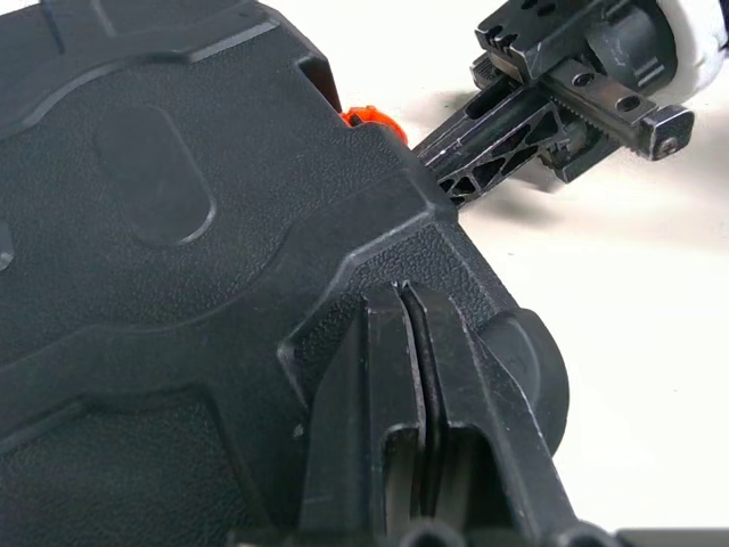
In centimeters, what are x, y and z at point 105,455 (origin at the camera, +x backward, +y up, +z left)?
(-9.3, -3.7, 5.4)

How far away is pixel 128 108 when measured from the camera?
0.135 m

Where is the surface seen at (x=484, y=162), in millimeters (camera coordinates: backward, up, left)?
(-153, 39, -42)

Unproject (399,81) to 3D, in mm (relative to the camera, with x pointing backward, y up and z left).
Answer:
(-205, 89, -17)

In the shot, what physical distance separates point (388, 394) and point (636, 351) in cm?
11.6

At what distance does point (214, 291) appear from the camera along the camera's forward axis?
0.108 meters

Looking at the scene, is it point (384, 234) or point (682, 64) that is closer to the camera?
point (384, 234)

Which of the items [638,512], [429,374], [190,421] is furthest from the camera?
[638,512]

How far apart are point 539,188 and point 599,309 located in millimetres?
52

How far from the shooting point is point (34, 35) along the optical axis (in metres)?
0.163

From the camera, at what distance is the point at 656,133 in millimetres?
114

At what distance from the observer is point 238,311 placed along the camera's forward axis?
0.105 m

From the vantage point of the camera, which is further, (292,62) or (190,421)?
(292,62)

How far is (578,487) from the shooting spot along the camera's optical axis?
12.4cm

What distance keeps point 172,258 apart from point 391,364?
0.233 ft

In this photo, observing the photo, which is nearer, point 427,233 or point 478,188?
point 427,233

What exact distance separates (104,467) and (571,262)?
5.87 inches

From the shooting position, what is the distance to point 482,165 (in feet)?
0.516

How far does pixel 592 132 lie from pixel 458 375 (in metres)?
0.129

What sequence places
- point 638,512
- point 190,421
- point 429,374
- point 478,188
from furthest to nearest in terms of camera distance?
point 478,188 > point 638,512 > point 190,421 > point 429,374

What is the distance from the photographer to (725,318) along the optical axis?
0.147m

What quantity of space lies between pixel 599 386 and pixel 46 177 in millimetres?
175

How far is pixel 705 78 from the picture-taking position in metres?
0.143
